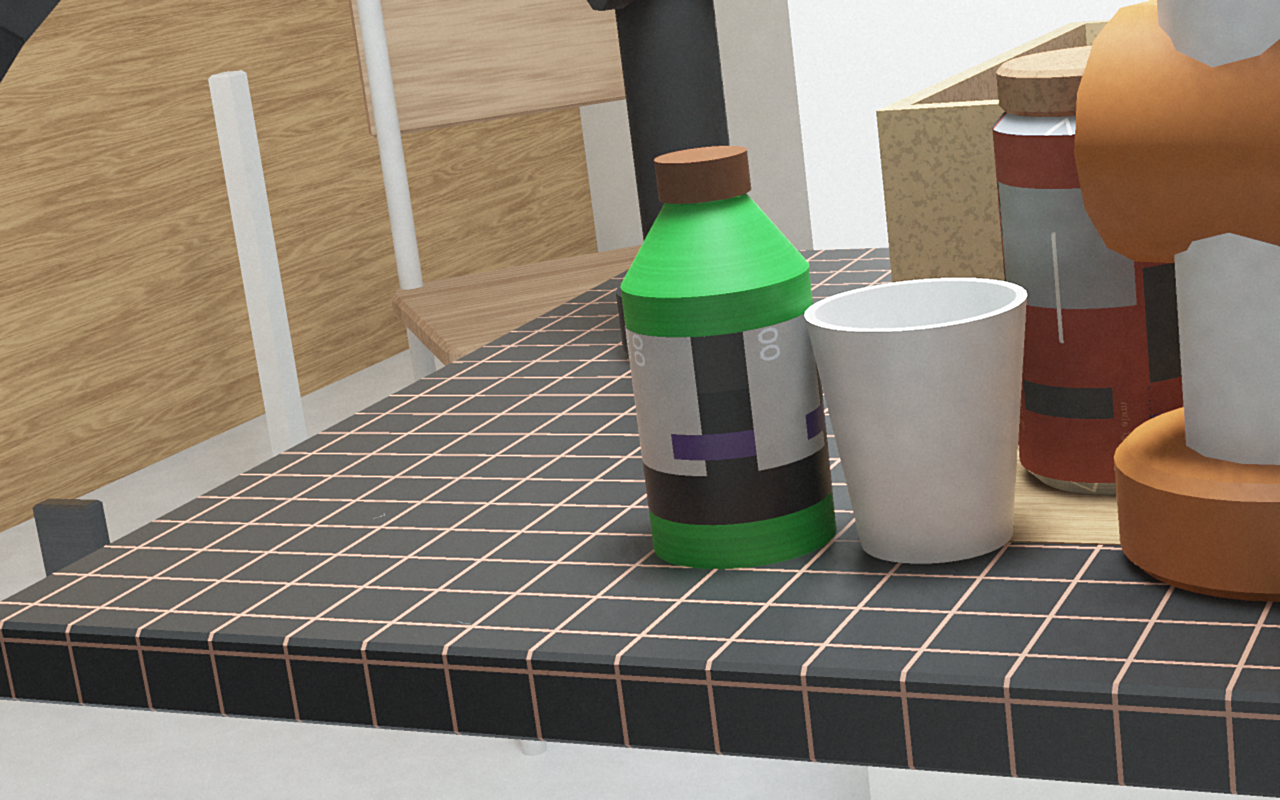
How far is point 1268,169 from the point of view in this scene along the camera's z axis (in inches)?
22.93

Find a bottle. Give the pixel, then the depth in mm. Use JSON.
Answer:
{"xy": [725, 374], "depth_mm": 679}

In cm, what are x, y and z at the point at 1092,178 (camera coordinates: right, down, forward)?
(13.0, -6.4, 62.0)

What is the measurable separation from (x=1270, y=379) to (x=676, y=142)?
0.396 m

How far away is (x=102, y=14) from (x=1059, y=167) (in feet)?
10.494

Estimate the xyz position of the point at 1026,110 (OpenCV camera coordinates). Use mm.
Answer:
(124, -93, 696)

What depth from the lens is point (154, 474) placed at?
12.186 ft

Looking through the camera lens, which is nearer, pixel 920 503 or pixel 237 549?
pixel 920 503

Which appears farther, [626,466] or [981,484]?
[626,466]

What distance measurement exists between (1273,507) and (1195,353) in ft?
0.176

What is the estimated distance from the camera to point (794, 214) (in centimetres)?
481.2

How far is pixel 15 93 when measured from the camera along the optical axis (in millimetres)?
3490

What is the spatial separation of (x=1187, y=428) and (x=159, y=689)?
0.339 meters

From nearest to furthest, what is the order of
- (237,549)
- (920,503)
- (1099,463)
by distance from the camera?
1. (920,503)
2. (1099,463)
3. (237,549)

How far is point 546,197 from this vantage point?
192.41 inches

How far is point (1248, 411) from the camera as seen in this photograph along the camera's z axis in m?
0.616

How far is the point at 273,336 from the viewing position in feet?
9.788

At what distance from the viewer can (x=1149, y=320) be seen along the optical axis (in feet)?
2.285
